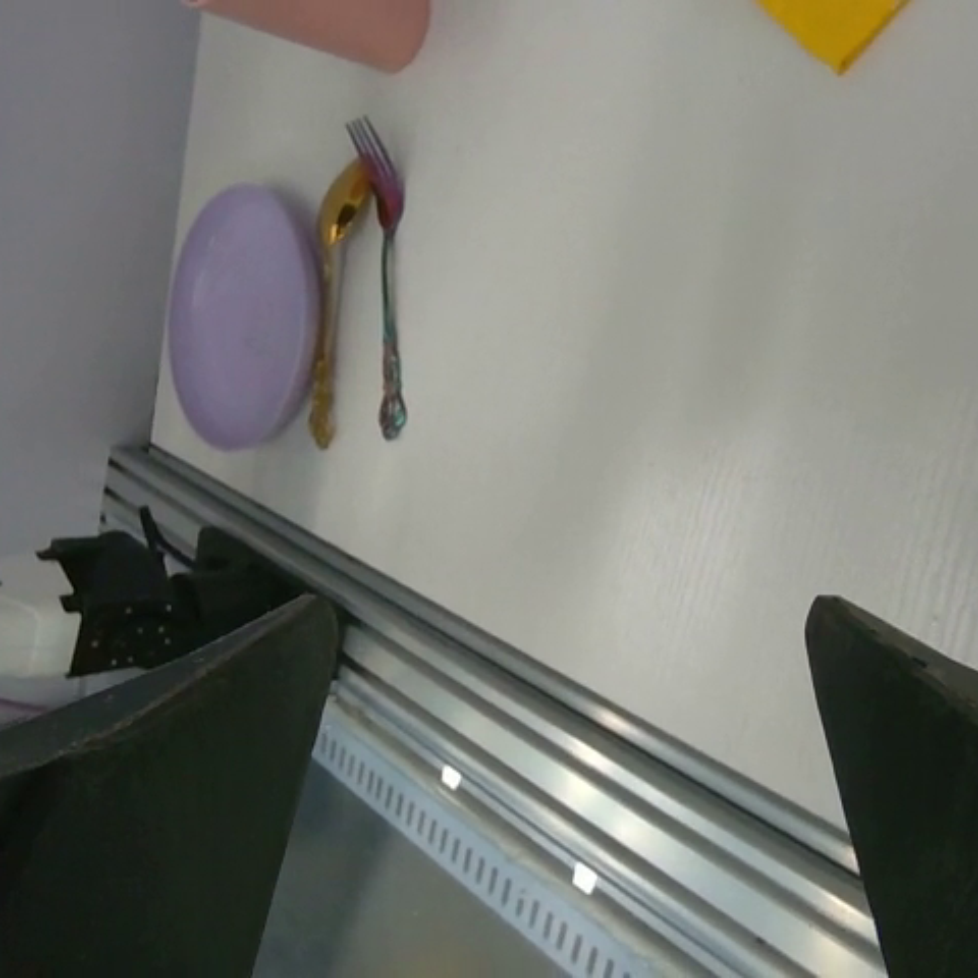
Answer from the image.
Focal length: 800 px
### how far away is the yellow cloth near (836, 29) from the camera in this shot
Measure in mm. Digits only.
337

### How far to the side of the end effector does the yellow cloth lie in mm? Digits only. Count right as positive.
110

